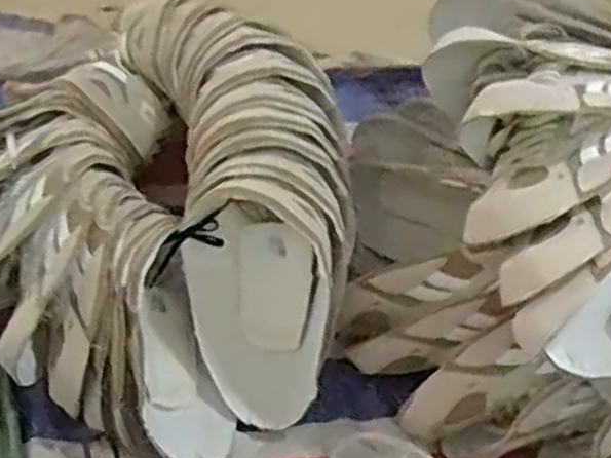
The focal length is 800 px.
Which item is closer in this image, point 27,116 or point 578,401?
point 578,401

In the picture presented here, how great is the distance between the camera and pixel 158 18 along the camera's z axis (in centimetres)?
91.8

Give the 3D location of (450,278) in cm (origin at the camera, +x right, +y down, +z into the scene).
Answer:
(14.3, 4.9, 80.9)

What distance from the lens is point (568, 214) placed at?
2.221ft

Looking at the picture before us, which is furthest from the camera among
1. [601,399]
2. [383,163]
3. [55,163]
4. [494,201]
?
[383,163]

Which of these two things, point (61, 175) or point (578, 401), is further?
point (61, 175)

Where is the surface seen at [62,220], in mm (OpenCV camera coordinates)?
(-247, -9, 793)

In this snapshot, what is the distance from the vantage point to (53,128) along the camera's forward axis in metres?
0.862

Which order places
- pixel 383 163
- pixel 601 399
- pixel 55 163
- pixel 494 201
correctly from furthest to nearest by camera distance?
pixel 383 163 > pixel 55 163 > pixel 601 399 > pixel 494 201

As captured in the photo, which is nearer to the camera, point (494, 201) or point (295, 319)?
point (494, 201)

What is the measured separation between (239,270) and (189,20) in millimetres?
302

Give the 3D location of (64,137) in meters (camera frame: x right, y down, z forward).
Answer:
(-0.261, -0.100, 0.844)

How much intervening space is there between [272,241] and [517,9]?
347mm

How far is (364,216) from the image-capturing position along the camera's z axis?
984 millimetres

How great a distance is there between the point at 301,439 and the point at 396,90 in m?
0.513

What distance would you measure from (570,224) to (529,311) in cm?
7.9

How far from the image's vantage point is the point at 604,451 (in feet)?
2.426

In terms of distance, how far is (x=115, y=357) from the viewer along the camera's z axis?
0.756 m

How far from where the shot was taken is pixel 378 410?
2.643ft

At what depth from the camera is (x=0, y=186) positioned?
2.735 feet

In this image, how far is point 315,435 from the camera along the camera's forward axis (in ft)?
2.647

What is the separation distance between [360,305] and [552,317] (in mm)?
235

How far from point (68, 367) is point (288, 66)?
385 mm
